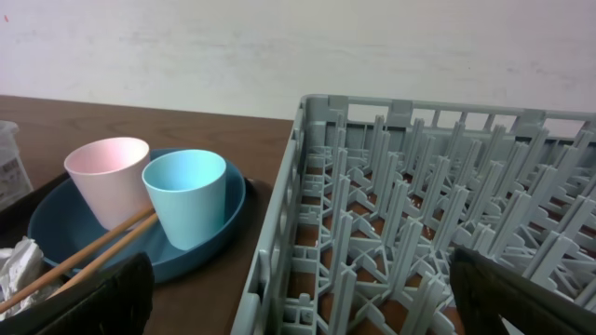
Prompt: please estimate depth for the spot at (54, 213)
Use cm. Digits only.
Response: 30.2

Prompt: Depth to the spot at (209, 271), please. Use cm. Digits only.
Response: 29.2

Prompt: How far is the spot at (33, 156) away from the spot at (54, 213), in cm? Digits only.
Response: 24.1

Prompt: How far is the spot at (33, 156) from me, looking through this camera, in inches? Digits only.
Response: 18.4

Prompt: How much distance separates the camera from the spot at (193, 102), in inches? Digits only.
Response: 24.8

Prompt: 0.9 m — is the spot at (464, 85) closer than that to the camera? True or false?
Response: True

